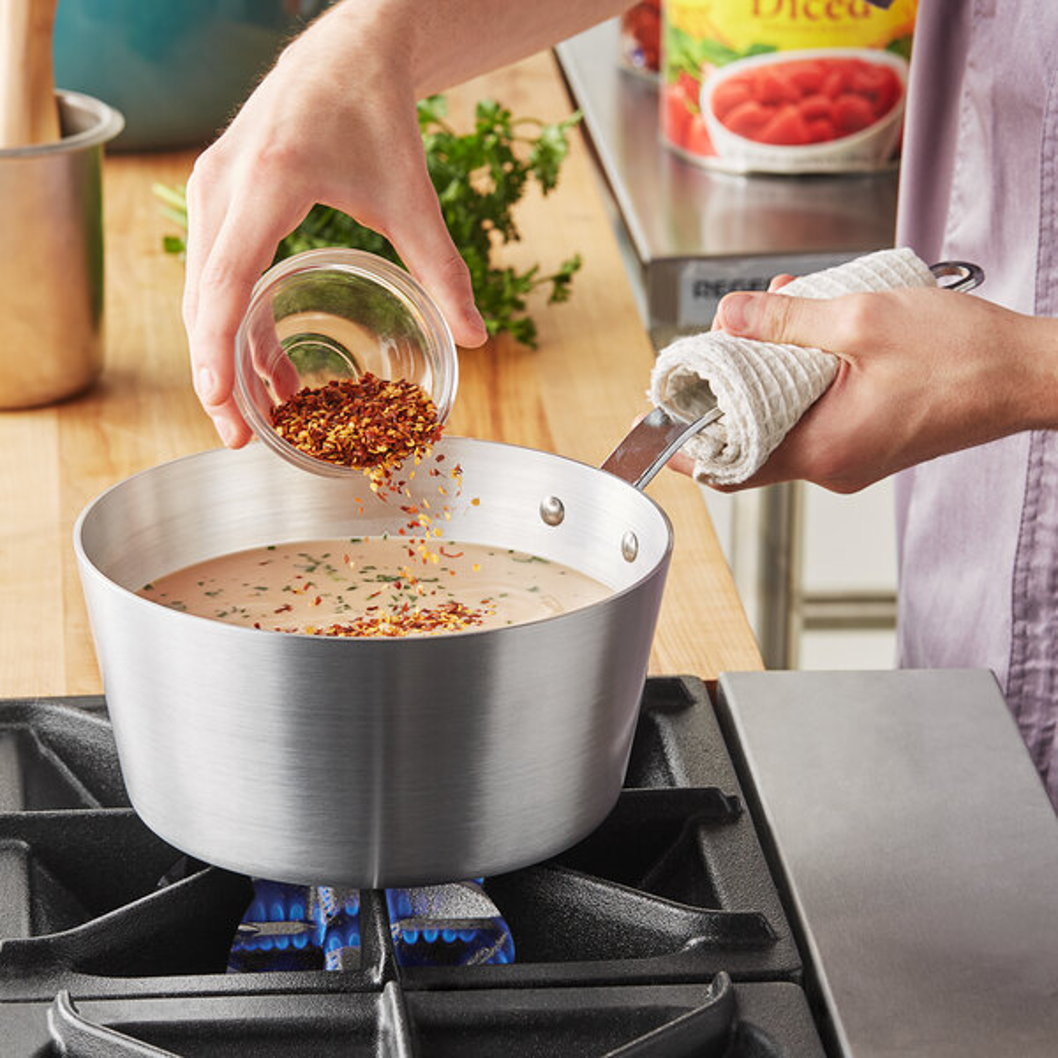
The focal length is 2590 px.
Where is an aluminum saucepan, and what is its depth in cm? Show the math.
Pixel: (376, 704)
Endpoints: (106, 693), (646, 651)
Size in the image = sqrt((646 - 106)^2 + (693 - 651)^2) = 542 px
True size ≈ 16.9 cm
Depth = focal length * true size / size in the image = 2590 * 16.9 / 542 = 80.8 cm
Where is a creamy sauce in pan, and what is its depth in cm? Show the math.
Pixel: (372, 586)
Endpoints: (140, 593), (605, 586)
Size in the image = sqrt((605 - 140)^2 + (593 - 586)^2) = 465 px
True size ≈ 17.0 cm
Depth = focal length * true size / size in the image = 2590 * 17.0 / 465 = 94.7 cm
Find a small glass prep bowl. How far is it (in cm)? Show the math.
Pixel: (337, 339)
Endpoints: (235, 364), (439, 312)
Size in the image = sqrt((439 - 235)^2 + (364 - 312)^2) = 211 px
True size ≈ 8.6 cm
Depth = focal length * true size / size in the image = 2590 * 8.6 / 211 = 105.6 cm
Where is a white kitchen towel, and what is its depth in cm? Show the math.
Pixel: (762, 372)
Endpoints: (685, 447), (914, 253)
Size in the image = sqrt((914 - 685)^2 + (447 - 253)^2) = 300 px
True size ≈ 10.9 cm
Depth = focal length * true size / size in the image = 2590 * 10.9 / 300 = 94.1 cm
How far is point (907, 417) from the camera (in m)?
0.993
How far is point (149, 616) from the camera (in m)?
0.790
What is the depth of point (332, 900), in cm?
86.8
